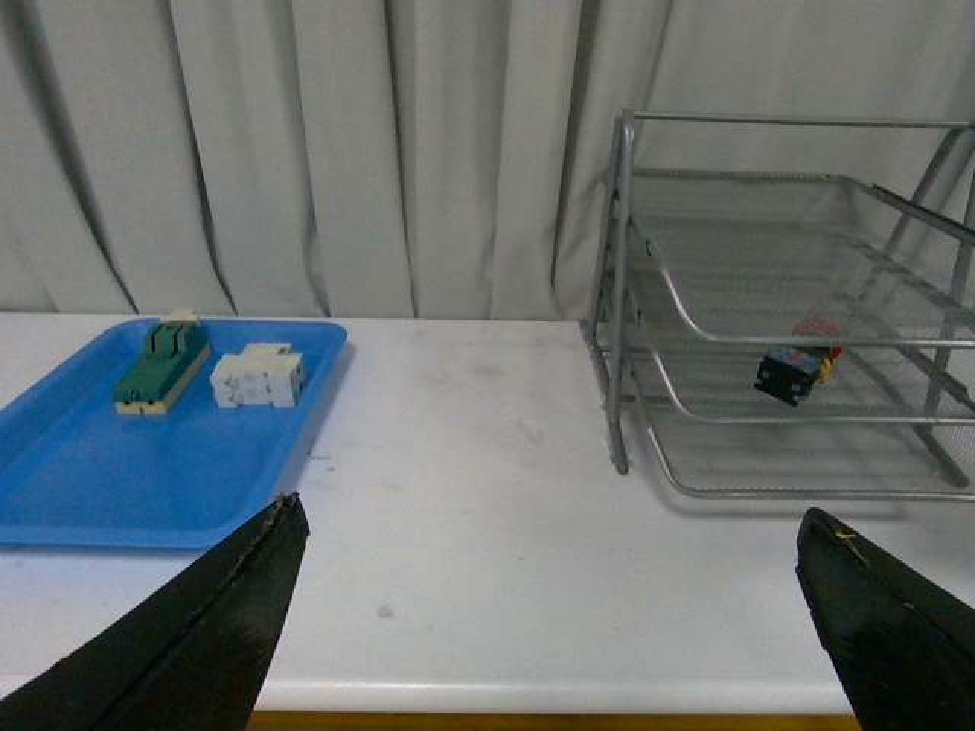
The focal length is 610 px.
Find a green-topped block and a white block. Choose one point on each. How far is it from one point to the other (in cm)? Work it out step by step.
Green-topped block: at (160, 366), depth ≈ 58.5 cm
White block: at (261, 378), depth ≈ 56.6 cm
Gap in the image plane ≈ 10.6 cm
Depth gap = 58.5 - 56.6 = 1.9 cm
Distance = √(gap in the image plane² + depth gap²) = √(10.6² + 1.9²) = 10.8 cm
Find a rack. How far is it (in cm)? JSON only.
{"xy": [617, 290], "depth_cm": 51.1}
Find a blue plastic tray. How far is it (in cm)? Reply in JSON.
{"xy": [92, 478], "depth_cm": 49.6}
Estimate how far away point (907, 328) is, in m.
0.53
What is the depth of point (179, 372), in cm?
59.2
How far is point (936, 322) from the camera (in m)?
0.50
